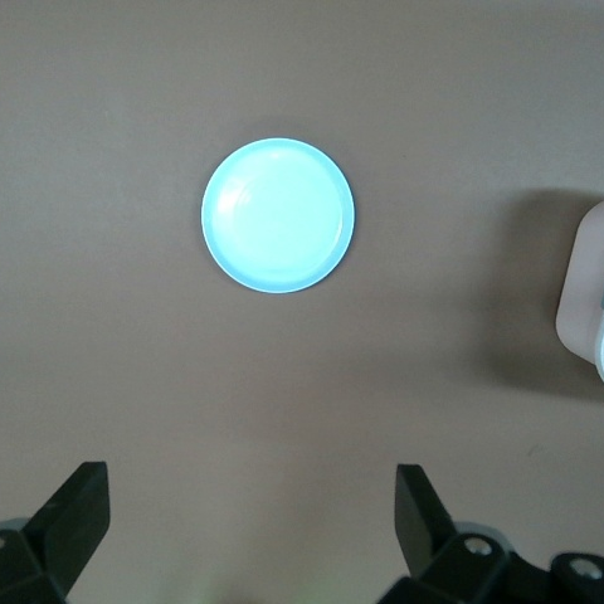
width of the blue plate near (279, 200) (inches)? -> 7.3 inches
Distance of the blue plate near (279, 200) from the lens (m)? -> 0.601 metres
